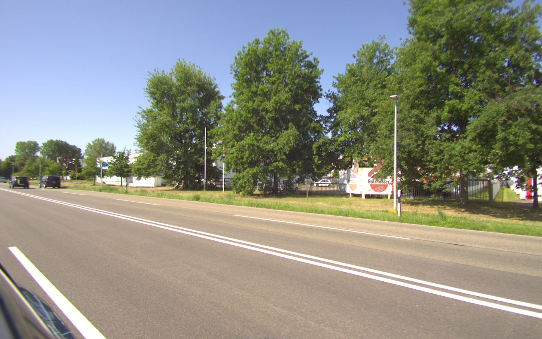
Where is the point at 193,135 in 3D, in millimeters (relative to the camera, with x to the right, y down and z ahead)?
(-8621, -3795, 33208)

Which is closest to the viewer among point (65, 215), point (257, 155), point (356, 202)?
point (65, 215)

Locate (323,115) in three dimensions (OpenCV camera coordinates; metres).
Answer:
(5.38, -4.89, 26.94)

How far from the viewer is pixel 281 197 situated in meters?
24.1

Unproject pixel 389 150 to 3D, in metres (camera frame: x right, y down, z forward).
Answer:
(7.59, -1.06, 17.45)

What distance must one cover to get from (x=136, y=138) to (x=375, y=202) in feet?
98.6

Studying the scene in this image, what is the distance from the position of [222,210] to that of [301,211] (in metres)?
3.54

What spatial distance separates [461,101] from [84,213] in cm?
1797

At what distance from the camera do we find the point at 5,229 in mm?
7793

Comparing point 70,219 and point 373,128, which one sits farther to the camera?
point 373,128

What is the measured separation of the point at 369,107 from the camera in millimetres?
22678

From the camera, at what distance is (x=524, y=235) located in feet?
24.9

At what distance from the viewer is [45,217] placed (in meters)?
10.0

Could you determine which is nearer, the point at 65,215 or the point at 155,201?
the point at 65,215

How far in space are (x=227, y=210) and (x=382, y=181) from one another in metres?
11.0

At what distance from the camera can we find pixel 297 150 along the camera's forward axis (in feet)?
77.2

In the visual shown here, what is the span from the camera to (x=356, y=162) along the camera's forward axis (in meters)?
22.7

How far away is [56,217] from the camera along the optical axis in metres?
9.96

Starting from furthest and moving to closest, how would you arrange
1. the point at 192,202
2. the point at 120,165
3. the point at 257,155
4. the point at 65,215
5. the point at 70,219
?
1. the point at 120,165
2. the point at 257,155
3. the point at 192,202
4. the point at 65,215
5. the point at 70,219

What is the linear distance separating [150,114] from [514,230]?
112ft

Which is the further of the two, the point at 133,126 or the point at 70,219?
the point at 133,126

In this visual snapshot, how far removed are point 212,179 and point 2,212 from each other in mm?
22100

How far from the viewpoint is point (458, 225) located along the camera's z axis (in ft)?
29.1
